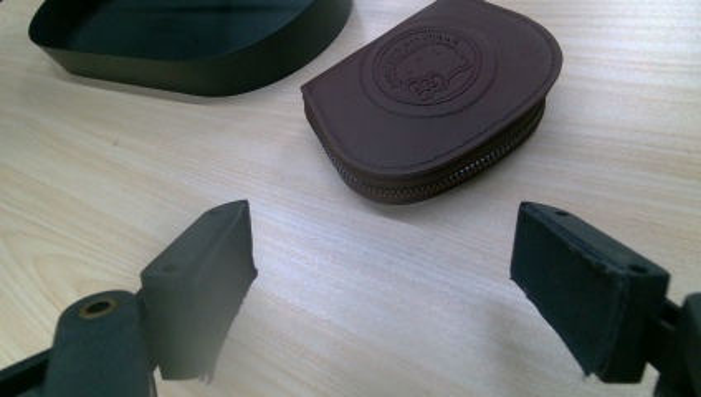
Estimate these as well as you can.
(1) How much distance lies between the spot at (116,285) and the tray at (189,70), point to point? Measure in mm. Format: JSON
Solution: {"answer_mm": 129}
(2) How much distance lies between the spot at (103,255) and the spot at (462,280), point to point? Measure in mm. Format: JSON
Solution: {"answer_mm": 180}
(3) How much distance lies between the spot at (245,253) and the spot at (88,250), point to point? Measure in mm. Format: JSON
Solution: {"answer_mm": 151}
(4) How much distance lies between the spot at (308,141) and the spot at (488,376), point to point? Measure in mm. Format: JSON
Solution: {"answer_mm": 136}
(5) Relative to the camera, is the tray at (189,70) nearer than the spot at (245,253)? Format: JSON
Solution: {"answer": false}
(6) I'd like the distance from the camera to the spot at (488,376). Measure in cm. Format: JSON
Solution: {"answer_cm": 12.0}
